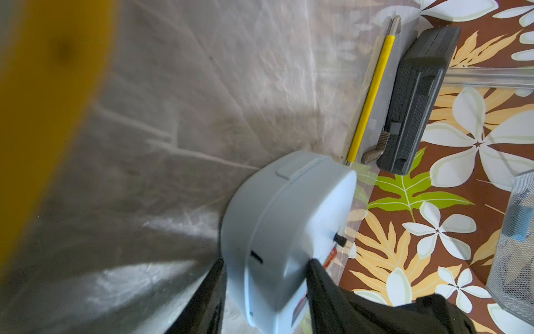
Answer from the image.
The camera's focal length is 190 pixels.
What side-to-side motion aligns the claw with the yellow rod at (372, 86)? -> 12.7 cm right.
With depth held fixed, what translation aligns the gripper with the alarm at (288, 219)? -> Move 0.9 cm right and 3.4 cm up to align with the alarm at (288, 219).
how far till the fingertips are even with the yellow rod at (372, 86) -> Close to 17.5 cm.
From what the wrist cam shows, up or down to be dead-on the yellow rod at (372, 86)? -> Should be up.
